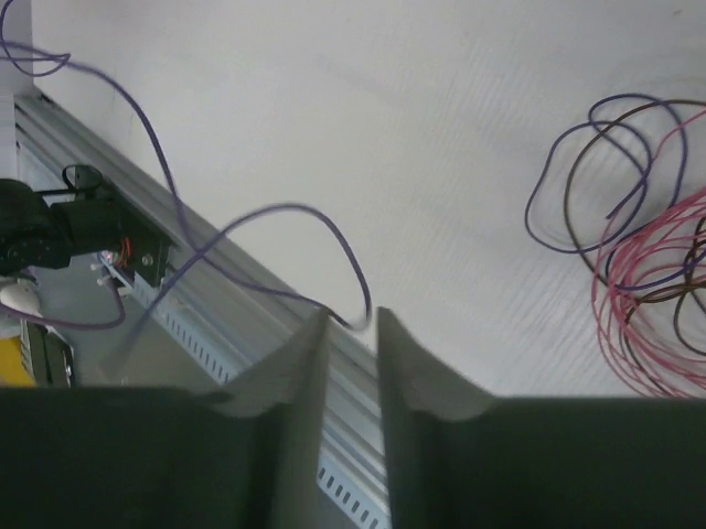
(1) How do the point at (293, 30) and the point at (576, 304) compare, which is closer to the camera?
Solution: The point at (576, 304).
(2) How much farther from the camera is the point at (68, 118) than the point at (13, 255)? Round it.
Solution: Approx. 16 cm.
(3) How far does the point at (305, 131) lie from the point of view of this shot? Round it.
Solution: Approx. 34 cm.
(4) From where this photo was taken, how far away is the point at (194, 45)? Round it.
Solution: Approx. 39 cm.
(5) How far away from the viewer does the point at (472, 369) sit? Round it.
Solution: Approx. 30 cm.
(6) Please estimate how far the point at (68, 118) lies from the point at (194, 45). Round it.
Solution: Approx. 30 cm.
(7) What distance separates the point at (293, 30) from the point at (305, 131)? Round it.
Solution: Approx. 7 cm.
